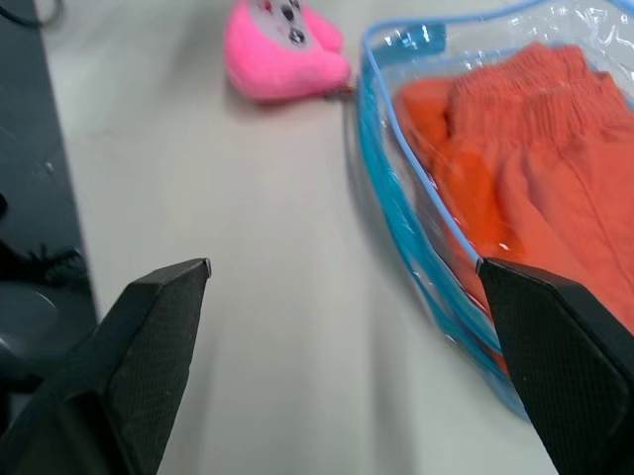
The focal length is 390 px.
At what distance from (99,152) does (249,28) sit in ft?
0.399

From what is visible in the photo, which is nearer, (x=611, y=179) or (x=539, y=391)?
(x=539, y=391)

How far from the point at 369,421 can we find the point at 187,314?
12.2cm

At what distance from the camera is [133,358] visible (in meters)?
0.061

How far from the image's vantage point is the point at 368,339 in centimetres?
19.0

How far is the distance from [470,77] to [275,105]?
4.90 inches

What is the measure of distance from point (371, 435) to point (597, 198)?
165 mm

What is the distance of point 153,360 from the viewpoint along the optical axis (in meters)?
0.068

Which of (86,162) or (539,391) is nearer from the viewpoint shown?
(539,391)

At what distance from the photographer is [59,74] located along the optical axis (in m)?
0.285

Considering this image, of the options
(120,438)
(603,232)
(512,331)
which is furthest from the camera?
(603,232)

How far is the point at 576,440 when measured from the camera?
6.5cm

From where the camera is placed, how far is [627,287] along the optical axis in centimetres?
17.9

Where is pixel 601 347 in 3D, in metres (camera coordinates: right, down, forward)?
(0.046, 0.017, 0.061)

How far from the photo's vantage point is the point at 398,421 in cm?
17.5

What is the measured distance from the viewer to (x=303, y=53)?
0.239 meters

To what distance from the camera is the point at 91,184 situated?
0.233m

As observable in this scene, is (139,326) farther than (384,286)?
No

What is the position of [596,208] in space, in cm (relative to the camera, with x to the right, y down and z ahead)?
(14.5, -1.5, 19.7)

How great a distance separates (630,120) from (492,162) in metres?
0.107

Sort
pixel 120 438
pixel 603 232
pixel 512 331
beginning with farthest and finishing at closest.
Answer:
pixel 603 232
pixel 512 331
pixel 120 438

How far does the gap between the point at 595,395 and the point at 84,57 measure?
1.159 ft

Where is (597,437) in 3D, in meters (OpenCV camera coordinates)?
(0.045, 0.032, 0.061)
